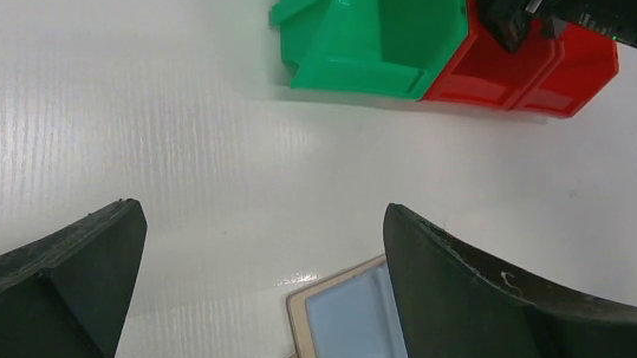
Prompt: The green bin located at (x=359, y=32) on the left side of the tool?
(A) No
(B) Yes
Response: (A) No

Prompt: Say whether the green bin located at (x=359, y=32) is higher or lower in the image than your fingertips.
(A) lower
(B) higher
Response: (B) higher

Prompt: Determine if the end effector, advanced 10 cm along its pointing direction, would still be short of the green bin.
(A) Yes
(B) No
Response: (A) Yes

